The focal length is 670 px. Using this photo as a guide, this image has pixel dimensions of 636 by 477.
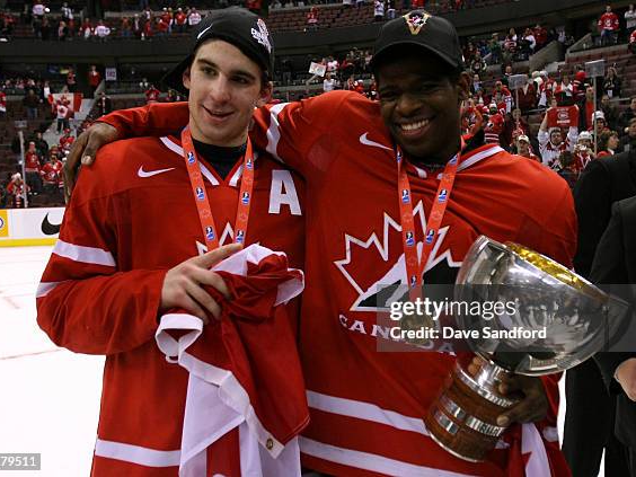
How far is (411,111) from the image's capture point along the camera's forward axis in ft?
4.42

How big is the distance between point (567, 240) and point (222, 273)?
0.68 m

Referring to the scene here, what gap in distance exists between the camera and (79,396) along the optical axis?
12.0 ft

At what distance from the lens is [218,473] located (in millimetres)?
1214

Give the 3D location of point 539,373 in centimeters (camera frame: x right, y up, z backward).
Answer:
(37, -23, -113)

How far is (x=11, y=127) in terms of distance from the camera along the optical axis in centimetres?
1992

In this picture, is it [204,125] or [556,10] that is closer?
[204,125]

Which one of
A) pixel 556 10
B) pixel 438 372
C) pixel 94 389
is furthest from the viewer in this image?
pixel 556 10

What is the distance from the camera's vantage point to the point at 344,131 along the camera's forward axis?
1.46 metres

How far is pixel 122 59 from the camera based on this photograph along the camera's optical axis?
25056 mm

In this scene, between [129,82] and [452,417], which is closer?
[452,417]

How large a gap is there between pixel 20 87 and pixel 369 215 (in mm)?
23471

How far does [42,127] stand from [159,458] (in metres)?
20.5

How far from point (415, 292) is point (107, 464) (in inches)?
28.1

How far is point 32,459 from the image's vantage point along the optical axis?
113 inches

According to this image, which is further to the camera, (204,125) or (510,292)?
(204,125)

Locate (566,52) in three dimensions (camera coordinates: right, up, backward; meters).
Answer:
(6.43, 4.81, -17.30)

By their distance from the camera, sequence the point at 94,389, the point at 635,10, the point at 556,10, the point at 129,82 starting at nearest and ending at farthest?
the point at 94,389 < the point at 635,10 < the point at 556,10 < the point at 129,82

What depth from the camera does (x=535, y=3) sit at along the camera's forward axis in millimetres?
19126

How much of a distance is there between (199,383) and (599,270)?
984 mm

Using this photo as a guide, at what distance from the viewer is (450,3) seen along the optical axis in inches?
863

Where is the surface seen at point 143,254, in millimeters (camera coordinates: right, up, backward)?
(-366, -33, -1400)

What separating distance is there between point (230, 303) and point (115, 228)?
1.17 feet
